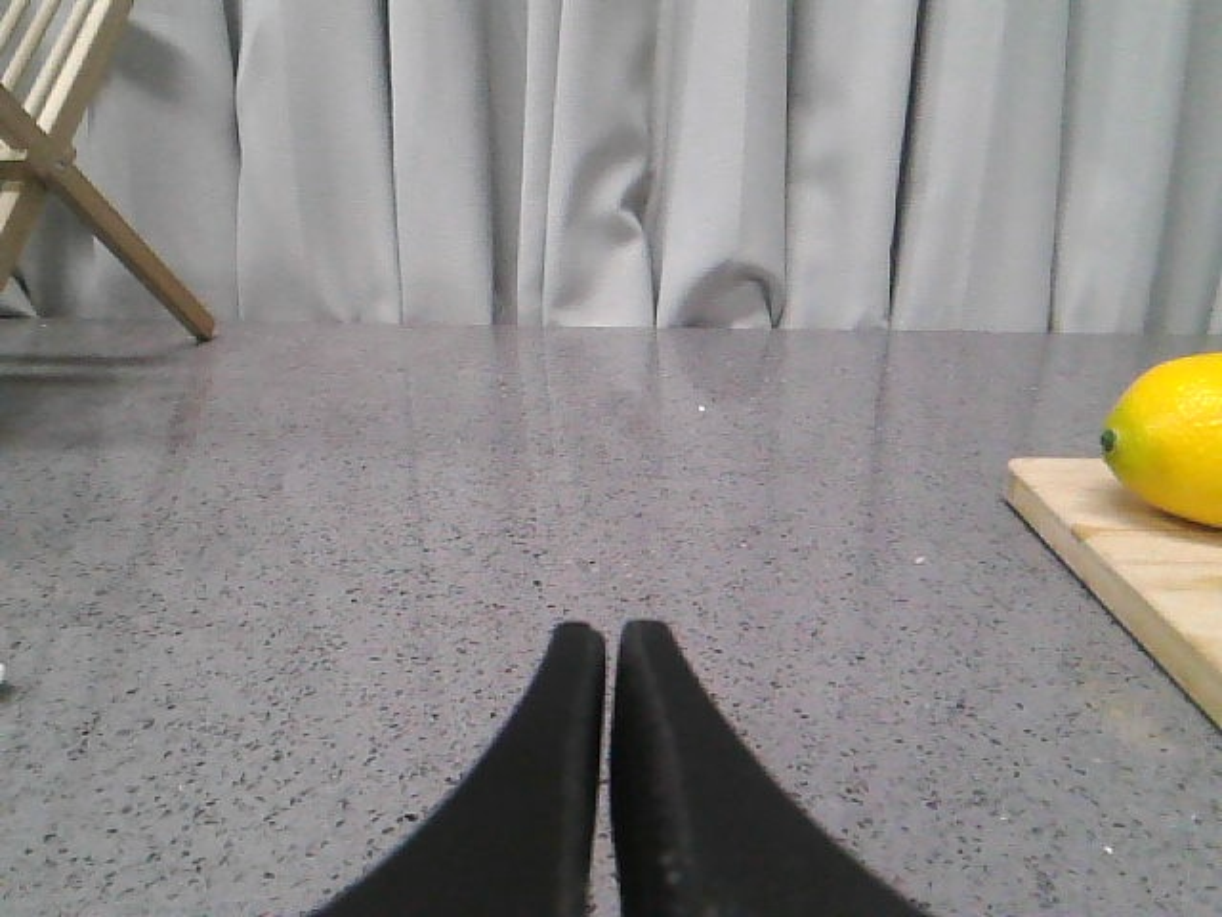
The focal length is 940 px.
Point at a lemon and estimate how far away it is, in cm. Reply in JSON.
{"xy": [1159, 438], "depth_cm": 32.8}
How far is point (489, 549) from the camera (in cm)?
36.4
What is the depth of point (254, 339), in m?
0.683
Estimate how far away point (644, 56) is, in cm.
69.6
